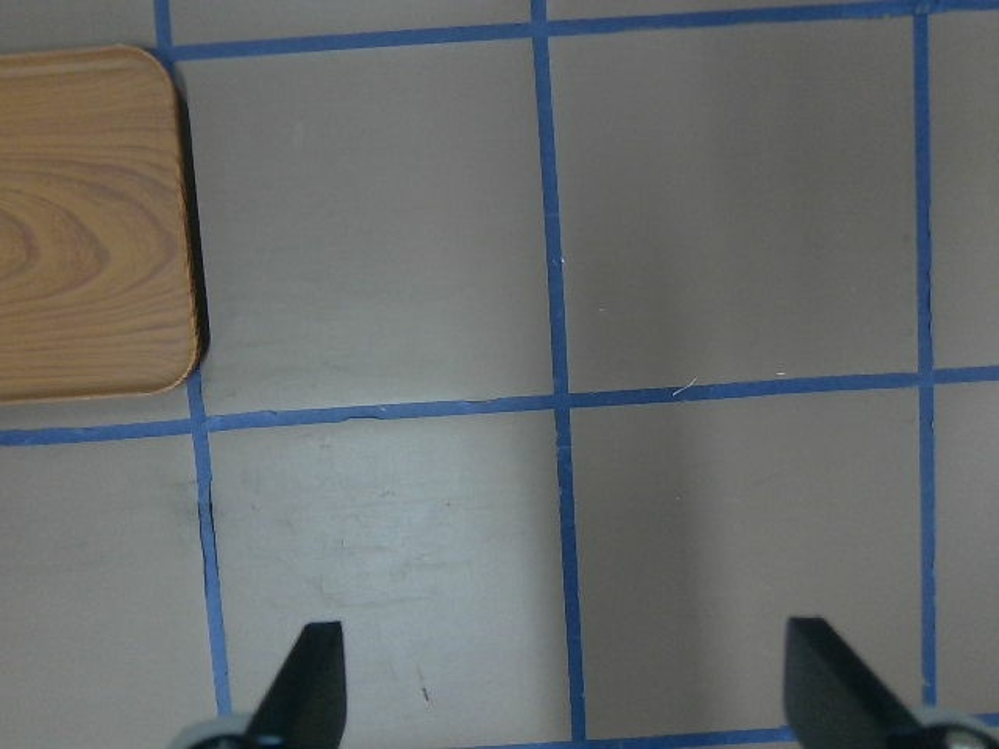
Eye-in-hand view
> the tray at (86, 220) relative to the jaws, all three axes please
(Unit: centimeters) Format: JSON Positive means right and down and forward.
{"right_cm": -28.3, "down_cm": -12.6, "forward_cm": 32.1}
